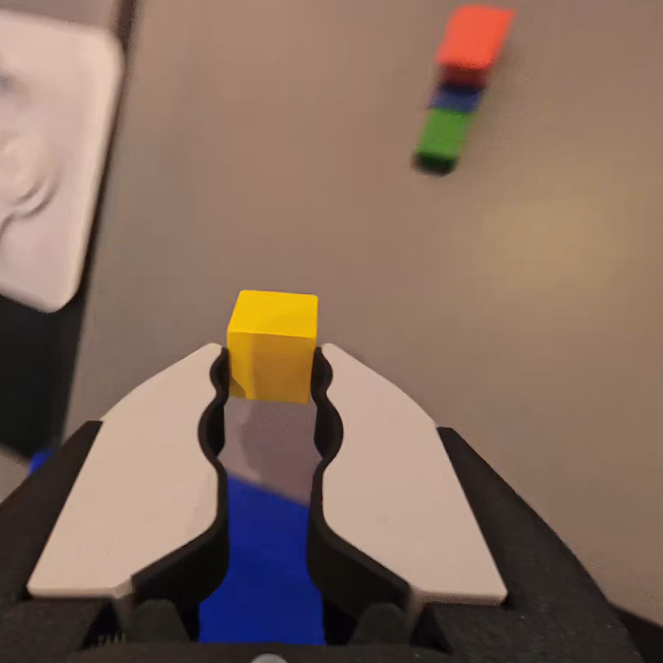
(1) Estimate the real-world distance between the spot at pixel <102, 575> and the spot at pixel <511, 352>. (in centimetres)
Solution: 28.7 centimetres.
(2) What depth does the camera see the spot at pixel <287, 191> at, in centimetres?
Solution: 32.9 centimetres.
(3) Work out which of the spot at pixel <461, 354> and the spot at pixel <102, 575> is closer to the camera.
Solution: The spot at pixel <102, 575>.
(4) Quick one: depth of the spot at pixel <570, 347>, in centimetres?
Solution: 29.5 centimetres.
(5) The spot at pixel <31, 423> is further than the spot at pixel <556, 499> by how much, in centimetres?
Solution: 9.2 centimetres.
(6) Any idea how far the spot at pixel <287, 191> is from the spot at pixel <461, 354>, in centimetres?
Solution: 17.0 centimetres.
